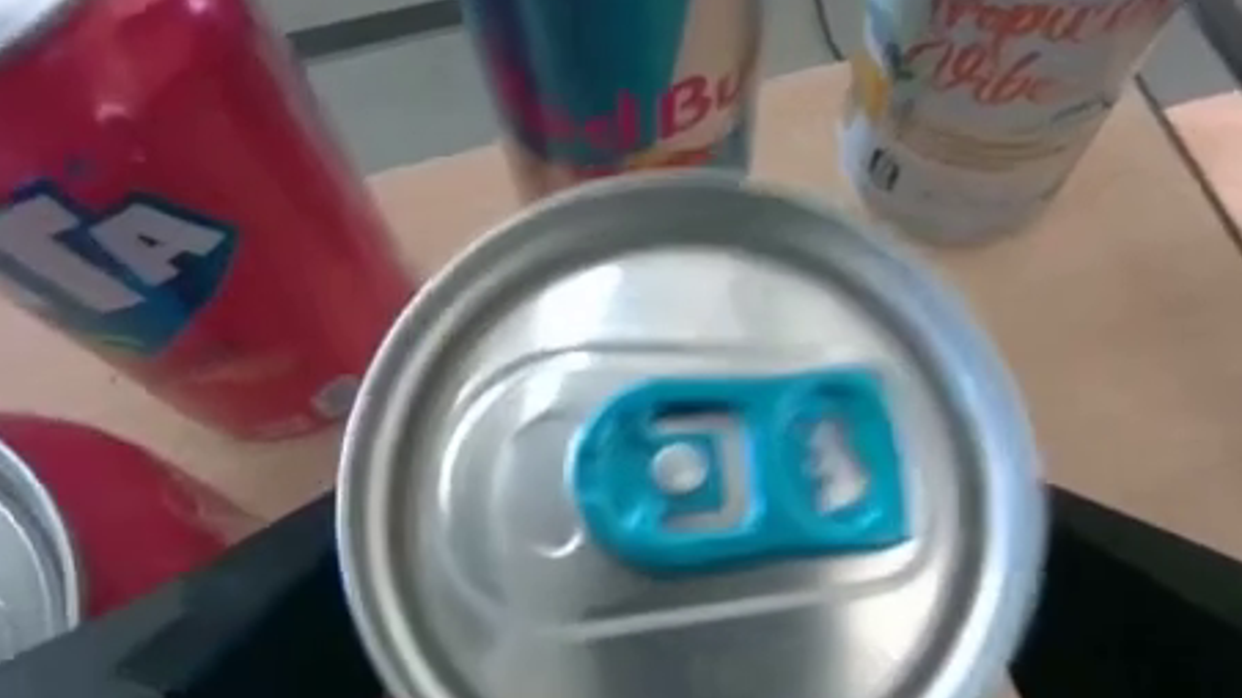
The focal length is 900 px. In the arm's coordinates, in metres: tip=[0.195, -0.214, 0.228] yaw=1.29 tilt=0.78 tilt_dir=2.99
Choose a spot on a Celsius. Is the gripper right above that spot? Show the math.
Celsius: pixel (1015, 34)
Where the gripper would land: (712, 515)
Offset right in the image ≈ 0.056 m
Offset up in the image ≈ 0.091 m
Image right, in the arm's axes = (cos(yaw), sin(yaw)) = (cos(1.29), sin(1.29)) = (0.277, 0.961)
Image up, in the arm's axes = (-sin(yaw), cos(yaw)) = (-0.961, 0.277)
Move = offset right · image right + offset up · image up = 0.056 · (0.277, 0.961) + 0.091 · (-0.961, 0.277) = (-0.072, 0.079) m
Goal = tip + move = (0.195, -0.214) + (-0.072, 0.079) = (0.123, -0.135) m
Length of the move = √((-0.072)² + 0.079²) = 0.107 m
Lined up (within 0.02 m)? 0.107 ≥ 0.02, so no
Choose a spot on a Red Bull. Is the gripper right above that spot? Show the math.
Red Bull: pixel (589, 34)
Where the gripper would land: (712, 515)
Offset right in the image ≈ -0.016 m
Offset up in the image ≈ 0.070 m
Image right, in the arm's axes = (cos(yaw), sin(yaw)) = (cos(1.29), sin(1.29)) = (0.277, 0.961)
Image up, in the arm's axes = (-sin(yaw), cos(yaw)) = (-0.961, 0.277)
Move = offset right · image right + offset up · image up = -0.016 · (0.277, 0.961) + 0.070 · (-0.961, 0.277) = (-0.072, 0.004) m
Goal = tip + move = (0.195, -0.214) + (-0.072, 0.004) = (0.123, -0.210) m
Length of the move = √((-0.072)² + 0.004²) = 0.072 m
Lined up (within 0.02 m)? 0.072 ≥ 0.02, so no
